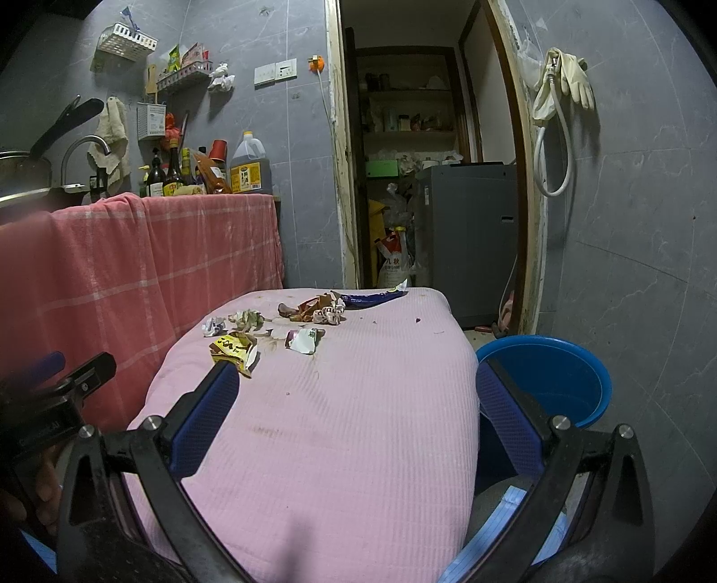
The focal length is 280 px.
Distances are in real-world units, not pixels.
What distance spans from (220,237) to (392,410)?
51.1cm

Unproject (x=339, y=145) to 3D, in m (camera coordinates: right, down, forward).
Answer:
(-0.048, -0.469, 0.840)

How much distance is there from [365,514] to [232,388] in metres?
0.135

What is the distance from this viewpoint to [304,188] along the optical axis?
0.888m

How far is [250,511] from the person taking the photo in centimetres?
13.7

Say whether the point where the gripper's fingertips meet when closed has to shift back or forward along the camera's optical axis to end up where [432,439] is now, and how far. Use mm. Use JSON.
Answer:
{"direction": "forward", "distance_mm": 76}

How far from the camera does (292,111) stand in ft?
2.658

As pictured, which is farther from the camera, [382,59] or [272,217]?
[382,59]

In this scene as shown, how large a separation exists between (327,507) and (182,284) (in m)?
0.451

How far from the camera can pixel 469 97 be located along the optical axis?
159.4 centimetres

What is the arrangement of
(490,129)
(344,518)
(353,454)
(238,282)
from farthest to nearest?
(490,129) > (238,282) > (353,454) > (344,518)

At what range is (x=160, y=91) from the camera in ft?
2.336

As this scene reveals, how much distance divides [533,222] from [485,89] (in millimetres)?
1170

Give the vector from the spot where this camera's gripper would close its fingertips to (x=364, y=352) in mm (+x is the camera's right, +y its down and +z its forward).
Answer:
(12, 46, 198)

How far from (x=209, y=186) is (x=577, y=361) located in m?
1.063

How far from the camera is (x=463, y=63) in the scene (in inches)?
59.21

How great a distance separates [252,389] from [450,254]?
1.161 m

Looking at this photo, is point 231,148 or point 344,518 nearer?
point 344,518

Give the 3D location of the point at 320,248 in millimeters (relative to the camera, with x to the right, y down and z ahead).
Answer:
(-115, -127, 944)

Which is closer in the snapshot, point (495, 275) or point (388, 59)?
point (495, 275)

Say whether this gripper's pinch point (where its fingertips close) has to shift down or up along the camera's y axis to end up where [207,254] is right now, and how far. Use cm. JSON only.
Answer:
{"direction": "up", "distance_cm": 10.0}

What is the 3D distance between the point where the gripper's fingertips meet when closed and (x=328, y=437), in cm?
12.2

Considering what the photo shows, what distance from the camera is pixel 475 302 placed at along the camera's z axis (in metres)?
1.305

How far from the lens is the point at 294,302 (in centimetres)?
53.4

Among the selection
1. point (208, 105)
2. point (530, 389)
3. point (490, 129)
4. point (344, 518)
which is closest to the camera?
point (344, 518)

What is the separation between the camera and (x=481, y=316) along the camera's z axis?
4.351ft

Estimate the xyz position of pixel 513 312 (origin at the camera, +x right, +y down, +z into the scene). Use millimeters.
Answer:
(693, 121, 1044)
